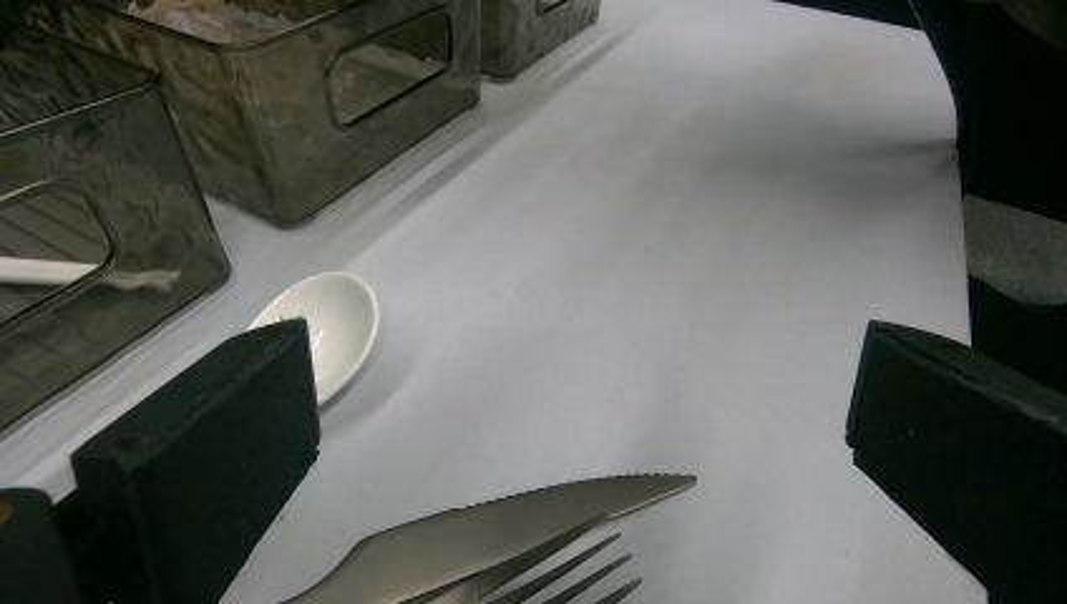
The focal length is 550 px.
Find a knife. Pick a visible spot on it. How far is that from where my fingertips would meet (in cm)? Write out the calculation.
Where the fingertips would meet: pixel (580, 338), depth ≈ 11.4 cm
Knife: pixel (421, 557), depth ≈ 14.4 cm
Forward = object depth - fingertip depth = 14.4 - 11.4 = 3.0 cm
Right of the fingertips ≈ -3.9 cm
Down from the fingertips ≈ 6.0 cm
Total distance = sqrt(forward^2 + right^2 + down^2) = sqrt(3.0^2 + (-3.9)^2 + 6.0^2) = 7.8 cm
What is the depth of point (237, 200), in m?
0.234
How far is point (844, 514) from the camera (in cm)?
16.2
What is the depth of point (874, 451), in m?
0.081
